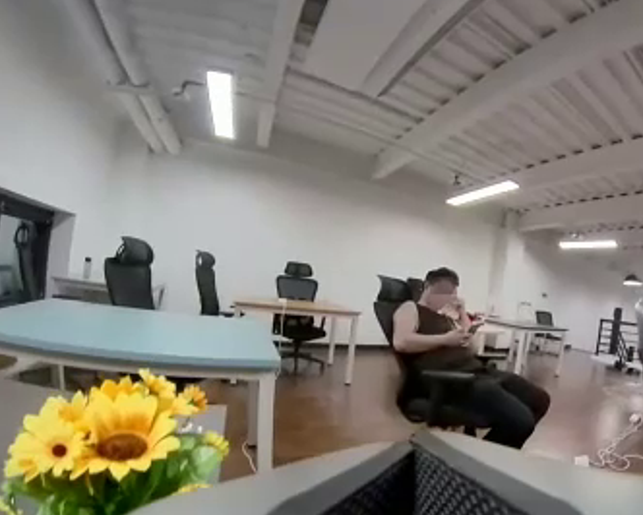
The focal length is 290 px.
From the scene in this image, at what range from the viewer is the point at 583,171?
240.3 centimetres

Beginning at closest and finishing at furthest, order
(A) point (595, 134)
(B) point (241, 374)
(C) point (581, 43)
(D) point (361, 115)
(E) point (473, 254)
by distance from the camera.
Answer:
(B) point (241, 374)
(C) point (581, 43)
(A) point (595, 134)
(D) point (361, 115)
(E) point (473, 254)

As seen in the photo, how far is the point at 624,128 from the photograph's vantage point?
1771 mm

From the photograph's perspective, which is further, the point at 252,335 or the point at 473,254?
the point at 473,254

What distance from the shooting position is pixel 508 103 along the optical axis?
189.0cm

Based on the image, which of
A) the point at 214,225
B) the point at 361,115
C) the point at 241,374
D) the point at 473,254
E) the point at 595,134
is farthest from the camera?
the point at 473,254

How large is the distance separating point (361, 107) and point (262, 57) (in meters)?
1.147

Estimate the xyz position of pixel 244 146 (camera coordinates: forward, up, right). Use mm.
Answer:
(3947, 1475, -1054)

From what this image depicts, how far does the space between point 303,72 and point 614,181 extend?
4.106 meters

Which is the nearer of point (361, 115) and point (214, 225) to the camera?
point (361, 115)

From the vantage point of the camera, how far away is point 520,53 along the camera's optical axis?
5.431 ft

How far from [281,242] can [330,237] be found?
670 millimetres

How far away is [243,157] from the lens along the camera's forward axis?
3938 mm

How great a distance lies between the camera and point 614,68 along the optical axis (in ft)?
4.222

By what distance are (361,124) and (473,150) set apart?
1455 mm

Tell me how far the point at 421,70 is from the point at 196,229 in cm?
309.7

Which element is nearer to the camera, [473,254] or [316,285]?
[316,285]

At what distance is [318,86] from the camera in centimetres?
287.3

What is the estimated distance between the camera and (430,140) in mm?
2832

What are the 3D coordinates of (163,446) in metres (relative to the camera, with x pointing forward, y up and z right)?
(0.183, -0.128, -0.120)

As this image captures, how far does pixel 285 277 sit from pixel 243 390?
1371mm

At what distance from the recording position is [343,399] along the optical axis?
2.373m

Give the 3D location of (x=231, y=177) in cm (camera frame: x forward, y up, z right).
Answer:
(390.5, 104.4, -119.3)
